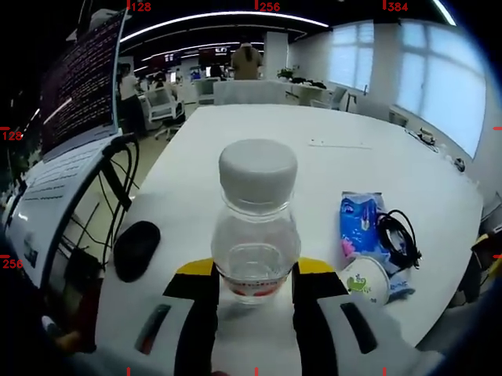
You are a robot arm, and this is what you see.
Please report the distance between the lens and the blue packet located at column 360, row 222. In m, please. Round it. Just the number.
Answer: 0.22
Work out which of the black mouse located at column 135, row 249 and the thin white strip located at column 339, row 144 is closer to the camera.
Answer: black mouse
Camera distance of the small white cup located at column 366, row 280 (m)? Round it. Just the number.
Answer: 0.12
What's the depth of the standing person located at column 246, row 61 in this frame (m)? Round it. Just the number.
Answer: 2.05
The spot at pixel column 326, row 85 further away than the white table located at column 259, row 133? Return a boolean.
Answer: true
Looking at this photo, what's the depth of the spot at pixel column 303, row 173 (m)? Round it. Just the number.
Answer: 0.36
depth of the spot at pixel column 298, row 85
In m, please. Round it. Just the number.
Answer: 2.74
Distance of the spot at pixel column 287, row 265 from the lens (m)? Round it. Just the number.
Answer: 0.08
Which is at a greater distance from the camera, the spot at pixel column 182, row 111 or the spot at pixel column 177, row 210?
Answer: spot at pixel column 182, row 111
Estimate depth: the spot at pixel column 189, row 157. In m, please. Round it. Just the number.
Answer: 0.41
